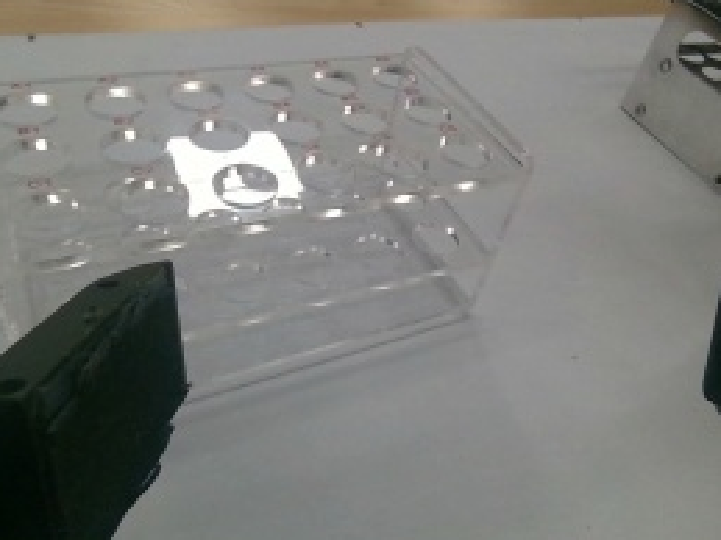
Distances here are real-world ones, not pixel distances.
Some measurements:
Q: Estimate the distance that separates the spot at 549,396 and the spot at 335,324.
A: Straight line: 0.082m.
Q: The spot at 335,324 is how far from the camera?
A: The spot at 335,324 sits about 0.222m away.
Q: the depth at the spot at 549,396?
A: Approximately 0.215m.
Q: Tell me the distance between the camera and the spot at 611,499.
A: Looks like 0.190m.
Q: Tell me the distance between the camera and the spot at 591,516.
A: It's 0.185m away.
Q: how far away is the spot at 235,474 from the camera in this shot
A: Maybe 0.178m.
